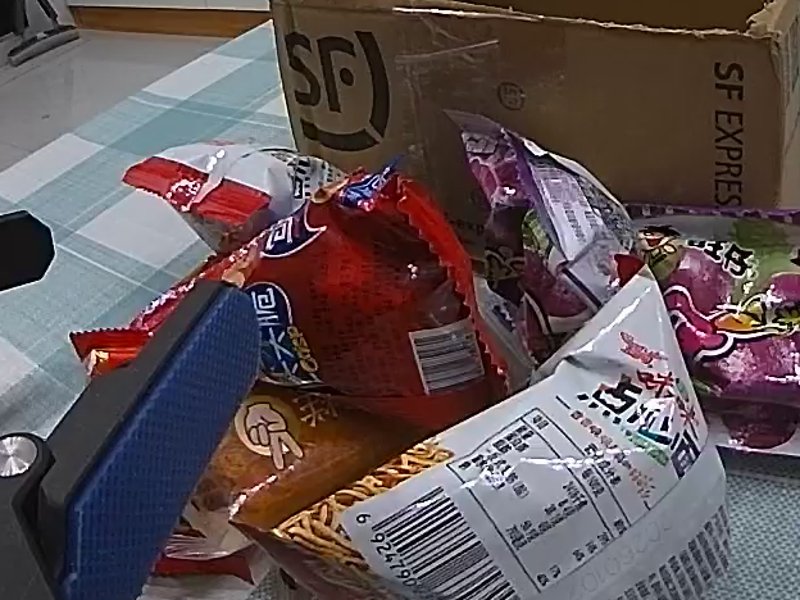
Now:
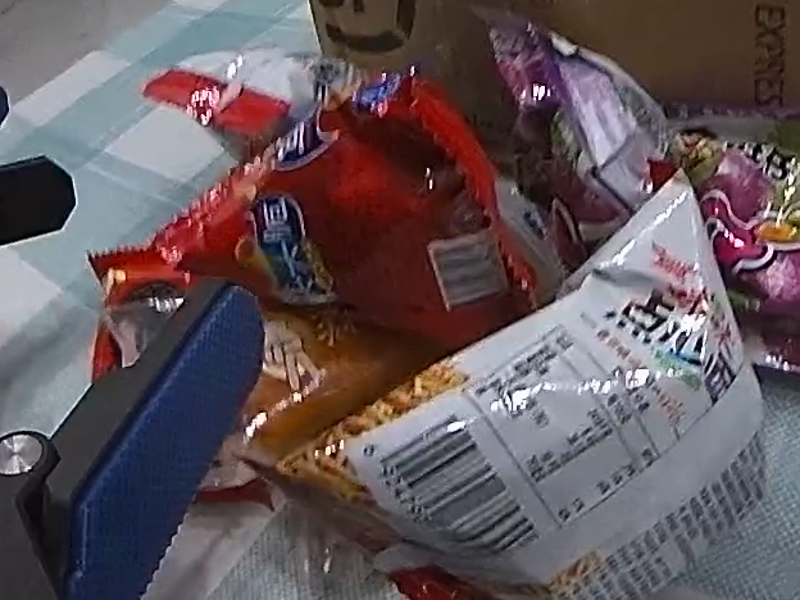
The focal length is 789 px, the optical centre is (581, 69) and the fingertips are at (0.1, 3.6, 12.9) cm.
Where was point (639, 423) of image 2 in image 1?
[611, 496]
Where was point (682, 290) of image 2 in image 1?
[649, 374]
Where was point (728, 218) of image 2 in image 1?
[690, 311]
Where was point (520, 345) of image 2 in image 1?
[499, 424]
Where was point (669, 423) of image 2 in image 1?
[640, 496]
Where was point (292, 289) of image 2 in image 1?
[278, 372]
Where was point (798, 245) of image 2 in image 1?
[756, 334]
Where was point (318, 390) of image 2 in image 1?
[301, 469]
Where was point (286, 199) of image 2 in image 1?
[274, 287]
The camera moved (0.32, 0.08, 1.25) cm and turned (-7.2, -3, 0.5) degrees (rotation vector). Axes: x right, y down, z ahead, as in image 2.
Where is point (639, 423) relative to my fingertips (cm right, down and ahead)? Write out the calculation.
In image 1: (611, 496)
Lens distortion: too large to triangulate
Depth: about 12.0 cm
Right of the camera: about 1.0 cm
Down from the camera: about 5.8 cm
From the fingertips = (right, down, depth) - fingertips = (1.0, 5.8, 12.0) - (0.1, 3.6, 12.9) = (0.9, 2.2, -0.9) cm
Would the fingertips close on that exact spot? no
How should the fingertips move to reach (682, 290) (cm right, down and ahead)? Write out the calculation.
In image 1: (649, 374)
Lens distortion: too large to triangulate
Depth: about 13.6 cm
Right of the camera = (x - centre x) * depth / focal length = (682 - 581) * 13.6 / 789 = 1.7 cm
Down from the camera = (y - centre y) * depth / focal length = (290 - 69) * 13.6 / 789 = 3.8 cm
From the fingertips = (right, down, depth) - fingertips = (1.7, 3.8, 13.6) - (0.1, 3.6, 12.9) = (1.6, 0.2, 0.7) cm
Would the fingertips close on that exact spot? maybe
